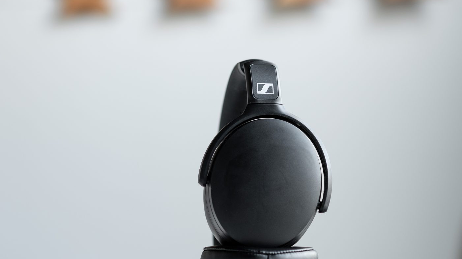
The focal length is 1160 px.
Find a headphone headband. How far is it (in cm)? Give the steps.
Location: (268, 97)
Edge pixels: (229, 77), (328, 203)
Size in the image = sqrt((328 - 229)^2 + (203 - 77)^2) = 160 px
Physical size: about 10.8 cm
Distance = focal length * physical size / size in the image = 1160 * 10.8 / 160 = 78.3 cm
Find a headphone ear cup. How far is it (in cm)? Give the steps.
Location: (263, 185)
Edge pixels: (242, 246), (287, 123)
Size in the image = sqrt((287 - 242)^2 + (246 - 123)^2) = 131 px
Physical size: about 8.3 cm
Distance = focal length * physical size / size in the image = 1160 * 8.3 / 131 = 73.5 cm
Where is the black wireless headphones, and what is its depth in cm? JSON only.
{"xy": [261, 200], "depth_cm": 72.7}
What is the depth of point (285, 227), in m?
0.73
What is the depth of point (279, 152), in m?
0.74
